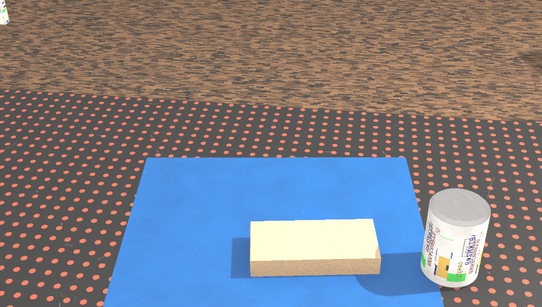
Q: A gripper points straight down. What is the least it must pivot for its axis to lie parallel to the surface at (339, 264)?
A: ~0°.
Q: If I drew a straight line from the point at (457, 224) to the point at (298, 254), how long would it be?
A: ~20.7 centimetres.
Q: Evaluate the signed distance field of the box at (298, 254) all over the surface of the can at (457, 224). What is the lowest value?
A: ~5.5 centimetres.
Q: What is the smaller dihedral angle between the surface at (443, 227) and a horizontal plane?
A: ~90°.
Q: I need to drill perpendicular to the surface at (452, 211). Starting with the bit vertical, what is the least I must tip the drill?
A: ~0°.
